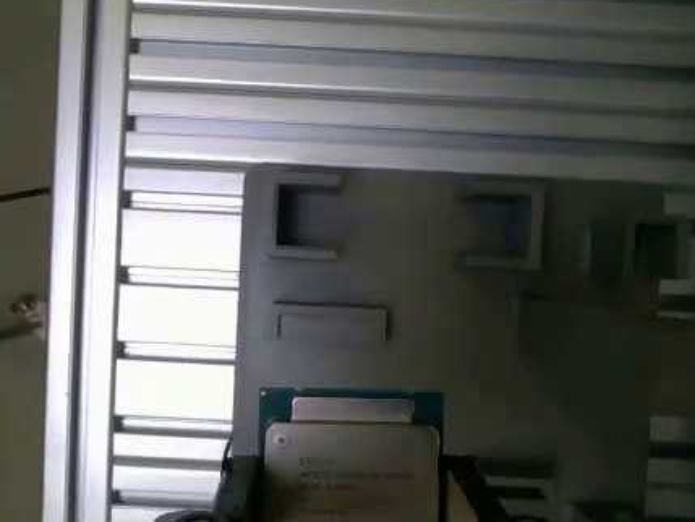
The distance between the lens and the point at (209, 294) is 33.2 centimetres.
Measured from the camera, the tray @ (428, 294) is 33.4 centimetres away.
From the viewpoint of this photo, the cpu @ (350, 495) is 15.3 centimetres away.
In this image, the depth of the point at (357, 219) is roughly 33.1 centimetres.
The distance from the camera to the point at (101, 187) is 32.7 centimetres.
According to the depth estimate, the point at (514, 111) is 34.2 centimetres from the camera.
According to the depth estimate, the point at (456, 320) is 33.5 centimetres from the camera.
